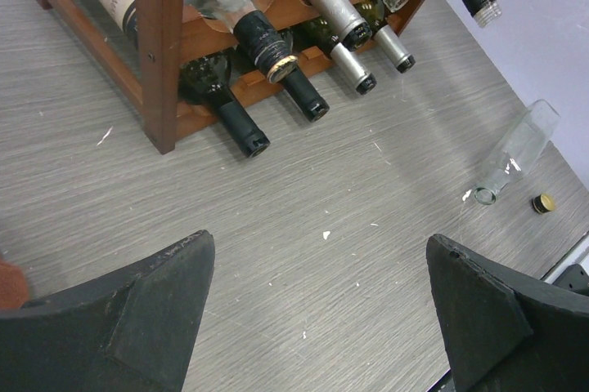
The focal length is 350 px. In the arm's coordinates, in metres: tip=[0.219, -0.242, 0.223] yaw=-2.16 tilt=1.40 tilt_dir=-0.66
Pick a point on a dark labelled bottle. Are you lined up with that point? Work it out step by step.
Dark labelled bottle: pixel (314, 30)
Going straight down, the gripper lands at: (234, 322)
Error right in the picture ≈ 0.045 m
Error up in the picture ≈ 0.351 m
Picture right, in the arm's axes = (cos(yaw), sin(yaw)) = (cos(-2.16), sin(-2.16)) = (-0.556, -0.831)
Picture up, in the arm's axes = (-sin(yaw), cos(yaw)) = (0.831, -0.556)
Move = error right × picture right + error up × picture up = 0.045 × (-0.556, -0.831) + 0.351 × (0.831, -0.556) = (0.267, -0.233) m
Target = tip + move = (0.219, -0.242) + (0.267, -0.233) = (0.486, -0.475) m
Distance to move = √(0.267² + (-0.233)²) = 0.354 m
Lined up (within 0.02 m)? 0.354 ≥ 0.02, so no
